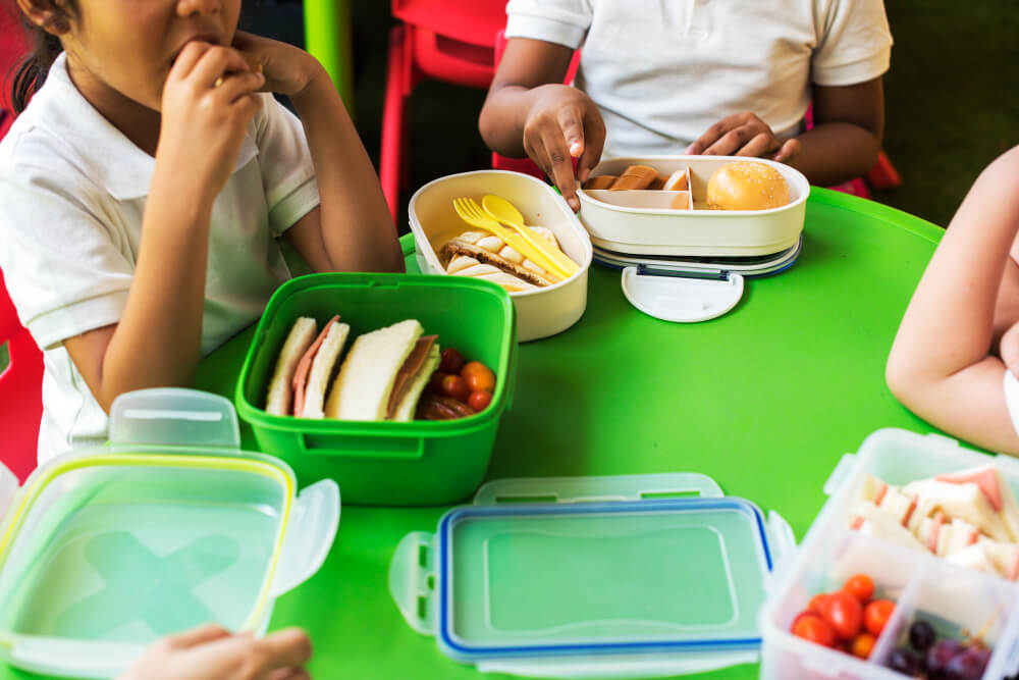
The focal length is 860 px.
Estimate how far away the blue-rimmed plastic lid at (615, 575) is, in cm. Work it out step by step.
Edge pixels: (396, 547), (794, 547)
Actual span ≈ 26.0 cm
Span in pixels = 794 - 396 = 398 px
Depth = focal length * actual span / span in pixels = 860 * 26.0 / 398 = 56.2 cm
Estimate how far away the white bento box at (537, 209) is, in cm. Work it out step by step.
Edge pixels: (416, 253), (592, 253)
Actual span ≈ 17.8 cm
Span in pixels = 592 - 416 = 176 px
Depth = focal length * actual span / span in pixels = 860 * 17.8 / 176 = 87.0 cm
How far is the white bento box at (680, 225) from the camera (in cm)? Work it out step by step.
Edge pixels: (579, 206), (806, 206)
Actual span ≈ 21.9 cm
Span in pixels = 806 - 579 = 227 px
Depth = focal length * actual span / span in pixels = 860 * 21.9 / 227 = 83.0 cm
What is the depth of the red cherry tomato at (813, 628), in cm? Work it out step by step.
Edge pixels: (793, 623), (836, 640)
Actual span ≈ 2.4 cm
Span in pixels = sqrt((836 - 793)^2 + (640 - 623)^2) = 46 px
Depth = focal length * actual span / span in pixels = 860 * 2.4 / 46 = 44.9 cm
